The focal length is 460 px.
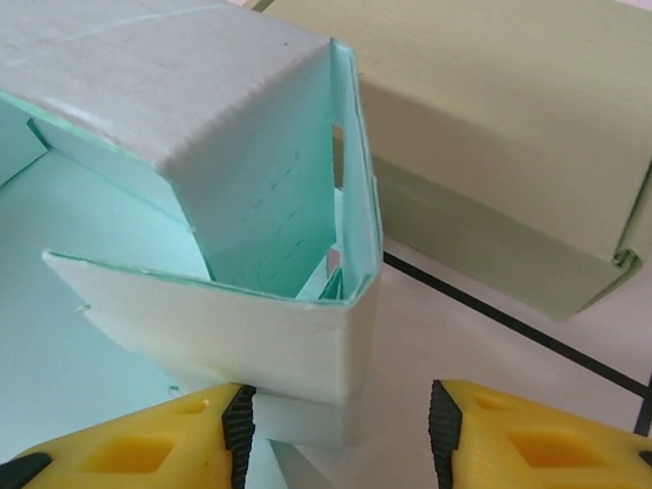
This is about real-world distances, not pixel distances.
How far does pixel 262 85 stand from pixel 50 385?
13.2 cm

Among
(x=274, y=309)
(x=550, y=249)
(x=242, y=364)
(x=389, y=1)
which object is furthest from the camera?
(x=389, y=1)

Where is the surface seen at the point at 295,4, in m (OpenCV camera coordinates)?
(-0.011, -0.089, 0.170)

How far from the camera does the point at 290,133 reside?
0.288 ft

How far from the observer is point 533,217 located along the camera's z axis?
12.3cm

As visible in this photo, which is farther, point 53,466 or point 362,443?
point 362,443

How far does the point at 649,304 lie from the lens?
14.9 cm

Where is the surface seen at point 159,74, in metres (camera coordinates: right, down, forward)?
(-0.026, -0.027, 0.072)

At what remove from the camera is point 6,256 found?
17.5 cm

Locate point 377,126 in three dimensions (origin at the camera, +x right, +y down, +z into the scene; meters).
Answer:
(0.016, -0.036, 0.141)

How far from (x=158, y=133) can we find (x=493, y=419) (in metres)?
0.066

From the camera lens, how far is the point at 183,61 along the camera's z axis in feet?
0.247

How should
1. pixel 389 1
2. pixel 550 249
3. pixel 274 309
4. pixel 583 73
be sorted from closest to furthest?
1. pixel 274 309
2. pixel 550 249
3. pixel 583 73
4. pixel 389 1

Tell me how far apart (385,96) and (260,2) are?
0.066m

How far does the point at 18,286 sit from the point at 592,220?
191 millimetres

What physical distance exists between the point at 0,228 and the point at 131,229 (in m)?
0.054

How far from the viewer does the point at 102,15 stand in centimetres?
8.2

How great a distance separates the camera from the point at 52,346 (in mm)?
158

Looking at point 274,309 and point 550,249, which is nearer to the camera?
point 274,309

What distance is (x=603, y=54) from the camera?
0.148 meters

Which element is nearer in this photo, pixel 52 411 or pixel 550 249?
pixel 550 249

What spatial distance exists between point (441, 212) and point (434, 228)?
0.033ft

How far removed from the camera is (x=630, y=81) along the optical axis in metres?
0.142
